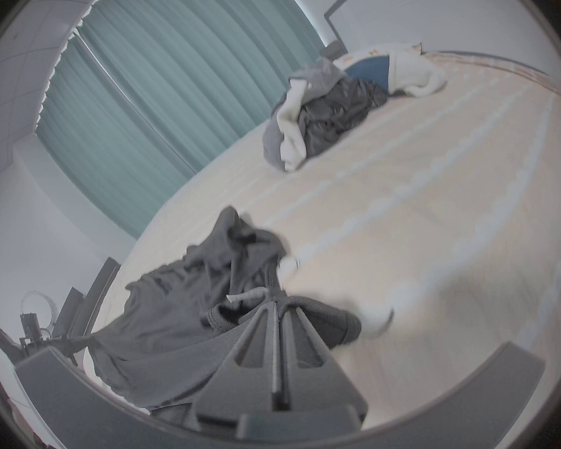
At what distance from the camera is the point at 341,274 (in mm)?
126

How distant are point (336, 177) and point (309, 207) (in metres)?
0.057

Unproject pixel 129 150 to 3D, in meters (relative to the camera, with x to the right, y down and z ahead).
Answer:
(-1.622, -0.787, 1.264)

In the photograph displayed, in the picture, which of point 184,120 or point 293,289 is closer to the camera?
point 293,289

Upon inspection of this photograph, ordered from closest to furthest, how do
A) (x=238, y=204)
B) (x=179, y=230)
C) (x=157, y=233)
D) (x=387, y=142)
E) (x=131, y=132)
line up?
1. (x=387, y=142)
2. (x=238, y=204)
3. (x=179, y=230)
4. (x=157, y=233)
5. (x=131, y=132)

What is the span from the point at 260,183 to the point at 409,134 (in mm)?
269

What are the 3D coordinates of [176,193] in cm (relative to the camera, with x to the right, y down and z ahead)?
(-87.5, -25.3, 122.8)

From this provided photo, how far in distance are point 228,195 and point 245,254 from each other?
0.837 feet

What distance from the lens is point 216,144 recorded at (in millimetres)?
1433

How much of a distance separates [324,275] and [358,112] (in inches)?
12.50

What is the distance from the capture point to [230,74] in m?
1.040

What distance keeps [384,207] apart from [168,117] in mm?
1824

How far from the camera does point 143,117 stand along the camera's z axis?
110.3 centimetres

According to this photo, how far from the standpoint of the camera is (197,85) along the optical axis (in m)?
1.049

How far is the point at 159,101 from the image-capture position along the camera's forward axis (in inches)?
41.30

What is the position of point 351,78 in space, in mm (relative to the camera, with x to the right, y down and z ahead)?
(149, -295, 251)

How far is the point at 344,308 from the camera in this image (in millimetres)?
111

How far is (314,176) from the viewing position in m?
0.236

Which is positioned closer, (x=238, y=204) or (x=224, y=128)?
(x=238, y=204)

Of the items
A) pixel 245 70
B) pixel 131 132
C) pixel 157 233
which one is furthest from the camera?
pixel 131 132

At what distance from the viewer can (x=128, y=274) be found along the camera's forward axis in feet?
1.891

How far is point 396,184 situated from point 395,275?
0.096 m
